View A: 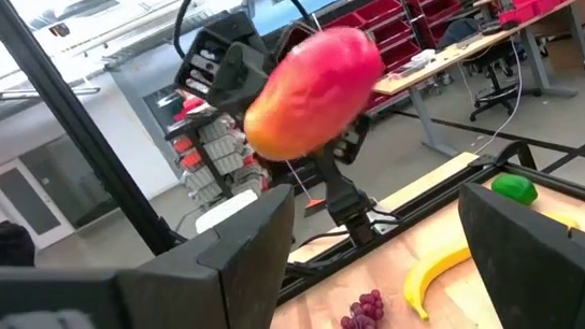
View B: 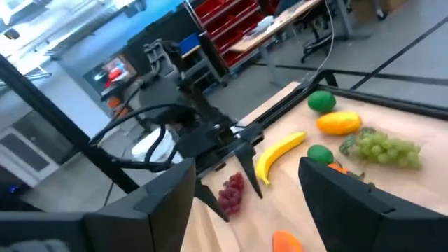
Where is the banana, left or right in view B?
right
